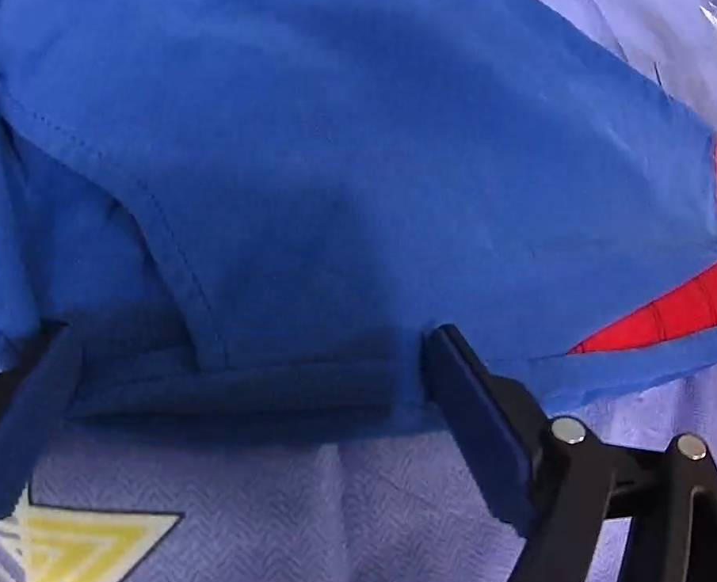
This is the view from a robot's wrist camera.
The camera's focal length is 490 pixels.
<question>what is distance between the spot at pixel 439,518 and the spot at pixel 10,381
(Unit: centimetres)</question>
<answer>Roughly 10.6 centimeters in a straight line.</answer>
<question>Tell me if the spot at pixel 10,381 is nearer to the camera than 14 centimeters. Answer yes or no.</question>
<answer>Yes.</answer>
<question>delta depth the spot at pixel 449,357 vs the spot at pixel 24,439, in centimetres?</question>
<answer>About 4.1 centimeters.</answer>
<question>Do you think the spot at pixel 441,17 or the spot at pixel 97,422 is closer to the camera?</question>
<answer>The spot at pixel 97,422, it seems.</answer>
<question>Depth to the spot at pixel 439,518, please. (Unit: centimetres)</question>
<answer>12.0 centimeters or so.</answer>
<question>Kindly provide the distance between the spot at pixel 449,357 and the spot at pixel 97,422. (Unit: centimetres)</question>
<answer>8.1 centimeters or so.</answer>
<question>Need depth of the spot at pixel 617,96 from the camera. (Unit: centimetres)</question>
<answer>The spot at pixel 617,96 sits about 20.5 centimeters away.</answer>
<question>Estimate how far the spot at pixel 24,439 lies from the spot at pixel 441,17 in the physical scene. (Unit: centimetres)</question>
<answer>Roughly 17.3 centimeters.</answer>
